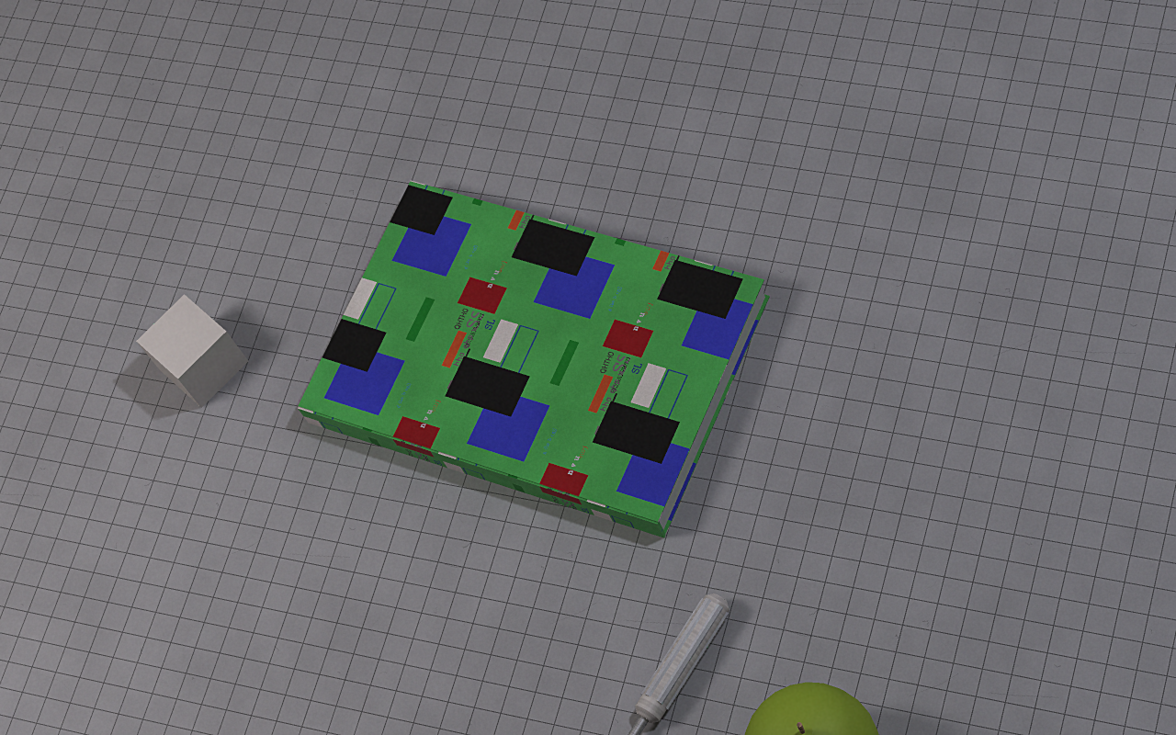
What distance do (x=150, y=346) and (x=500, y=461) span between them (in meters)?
0.217

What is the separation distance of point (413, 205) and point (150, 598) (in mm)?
267

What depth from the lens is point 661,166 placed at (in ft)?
4.925

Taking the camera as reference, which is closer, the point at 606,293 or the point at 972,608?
the point at 972,608

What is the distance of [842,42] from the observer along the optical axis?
151.2 cm

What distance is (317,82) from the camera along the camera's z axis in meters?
1.581

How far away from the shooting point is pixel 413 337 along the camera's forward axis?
4.800 feet

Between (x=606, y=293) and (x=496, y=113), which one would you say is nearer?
(x=606, y=293)

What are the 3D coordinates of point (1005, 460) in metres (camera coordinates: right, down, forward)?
(0.218, 0.049, 1.374)

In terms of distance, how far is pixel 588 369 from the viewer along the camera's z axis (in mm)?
1430

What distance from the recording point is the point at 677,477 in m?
1.390

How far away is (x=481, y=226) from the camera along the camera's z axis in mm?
1486

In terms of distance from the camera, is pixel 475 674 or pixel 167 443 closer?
pixel 475 674

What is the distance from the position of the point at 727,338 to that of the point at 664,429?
62 millimetres

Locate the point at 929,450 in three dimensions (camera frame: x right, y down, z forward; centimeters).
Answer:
(18.0, 4.4, 138.6)

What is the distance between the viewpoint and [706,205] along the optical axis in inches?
58.40

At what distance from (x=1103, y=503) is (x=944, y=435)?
92 millimetres
